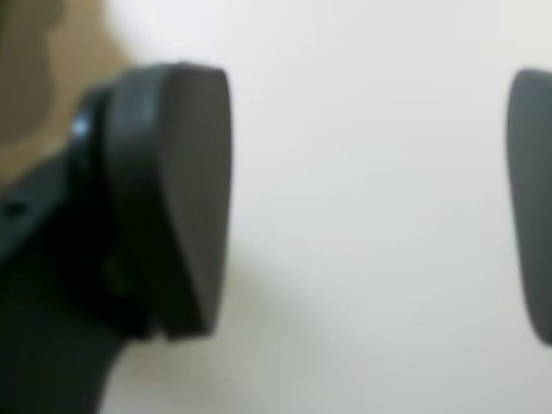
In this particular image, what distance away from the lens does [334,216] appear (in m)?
0.22

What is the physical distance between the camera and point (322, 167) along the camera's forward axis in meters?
0.23

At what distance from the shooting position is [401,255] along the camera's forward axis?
217 mm

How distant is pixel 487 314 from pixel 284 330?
0.220 feet

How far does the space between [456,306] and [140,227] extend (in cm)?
15.2

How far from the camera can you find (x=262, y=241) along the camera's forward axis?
0.726 ft

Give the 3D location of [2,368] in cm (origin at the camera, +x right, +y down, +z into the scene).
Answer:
(-2.8, 1.7, 7.5)

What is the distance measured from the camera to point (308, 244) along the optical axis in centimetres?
22.0

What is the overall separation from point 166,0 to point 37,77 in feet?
0.17

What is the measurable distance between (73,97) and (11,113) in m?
0.02

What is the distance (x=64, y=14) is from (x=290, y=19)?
8.1cm

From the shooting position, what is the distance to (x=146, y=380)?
215 mm

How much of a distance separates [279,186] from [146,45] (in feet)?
0.23

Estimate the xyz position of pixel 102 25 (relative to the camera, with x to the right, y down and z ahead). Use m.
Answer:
(-0.061, -0.066, 0.241)

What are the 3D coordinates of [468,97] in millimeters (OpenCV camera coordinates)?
(70, -40, 227)

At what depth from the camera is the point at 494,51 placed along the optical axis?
0.23 metres

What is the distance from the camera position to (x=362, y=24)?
0.23 meters

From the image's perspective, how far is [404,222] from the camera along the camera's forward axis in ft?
0.72
